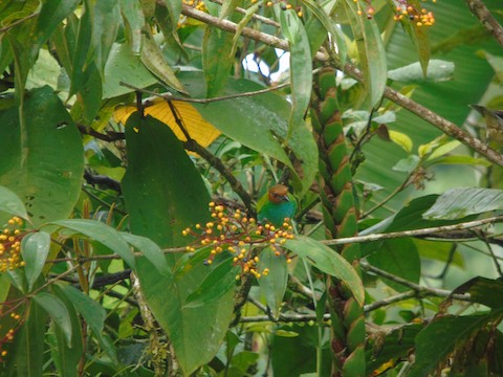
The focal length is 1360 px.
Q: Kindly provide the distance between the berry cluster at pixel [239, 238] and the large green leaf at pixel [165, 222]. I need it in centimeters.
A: Roughly 21.4 cm in a straight line.
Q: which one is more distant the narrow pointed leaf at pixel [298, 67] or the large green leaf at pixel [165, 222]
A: That would be the large green leaf.
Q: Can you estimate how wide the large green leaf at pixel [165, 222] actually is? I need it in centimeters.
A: Around 10.1 cm, I'd say.
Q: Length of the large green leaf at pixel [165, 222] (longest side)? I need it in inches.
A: Estimated 12.5 in.
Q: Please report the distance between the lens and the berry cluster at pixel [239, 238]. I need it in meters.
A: About 1.495 m from the camera.
